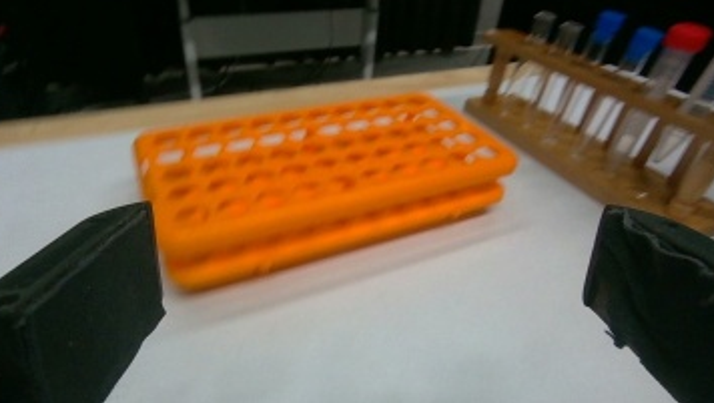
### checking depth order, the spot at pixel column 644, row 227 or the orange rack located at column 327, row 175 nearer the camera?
The spot at pixel column 644, row 227

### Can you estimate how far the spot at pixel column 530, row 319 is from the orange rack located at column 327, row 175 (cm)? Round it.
15 cm

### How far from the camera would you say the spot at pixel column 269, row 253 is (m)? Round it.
0.25 m

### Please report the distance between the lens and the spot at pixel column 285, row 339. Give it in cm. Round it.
23 cm

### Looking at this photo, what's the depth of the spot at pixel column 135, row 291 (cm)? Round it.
8 cm

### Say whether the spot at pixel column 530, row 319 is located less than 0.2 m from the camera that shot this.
No

